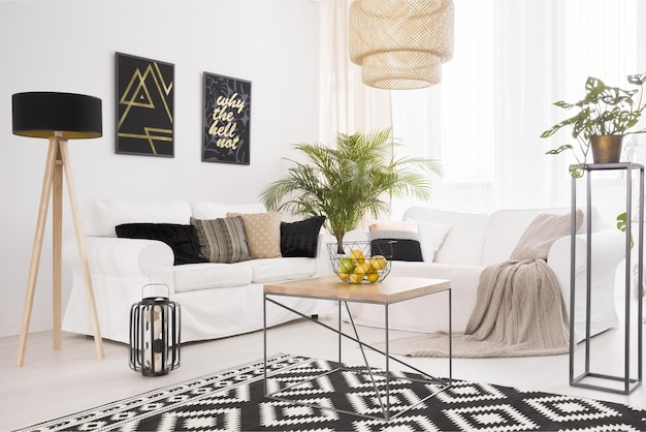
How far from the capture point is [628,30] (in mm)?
5254

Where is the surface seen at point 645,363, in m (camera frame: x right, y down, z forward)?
(1.69, 0.77, 3.44)

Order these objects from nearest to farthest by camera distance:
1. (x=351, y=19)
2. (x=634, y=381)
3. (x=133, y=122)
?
(x=634, y=381)
(x=351, y=19)
(x=133, y=122)

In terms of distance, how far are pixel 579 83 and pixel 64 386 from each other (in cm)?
459

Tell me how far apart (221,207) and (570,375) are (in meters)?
2.84

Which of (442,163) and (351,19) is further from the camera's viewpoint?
(442,163)

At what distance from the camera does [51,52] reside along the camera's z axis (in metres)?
4.55

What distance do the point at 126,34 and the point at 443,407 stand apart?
3.76m

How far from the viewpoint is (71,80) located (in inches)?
184

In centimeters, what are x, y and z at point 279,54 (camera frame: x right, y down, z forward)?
(-42, -155, 631)

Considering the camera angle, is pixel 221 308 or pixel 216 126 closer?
pixel 221 308

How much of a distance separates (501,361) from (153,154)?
10.2 ft

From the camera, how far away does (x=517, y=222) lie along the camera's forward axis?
475 cm

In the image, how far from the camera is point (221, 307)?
4086 millimetres

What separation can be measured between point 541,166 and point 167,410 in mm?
4181

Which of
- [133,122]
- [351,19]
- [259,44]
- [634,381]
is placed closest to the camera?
[634,381]

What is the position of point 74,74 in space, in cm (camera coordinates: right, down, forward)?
(-176, -100, 468)

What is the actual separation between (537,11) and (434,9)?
2461mm

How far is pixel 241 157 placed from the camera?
5910mm

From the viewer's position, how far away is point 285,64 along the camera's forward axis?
20.9 feet

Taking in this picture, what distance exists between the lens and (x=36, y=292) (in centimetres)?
452

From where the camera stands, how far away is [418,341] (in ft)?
12.7

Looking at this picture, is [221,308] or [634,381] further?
[221,308]
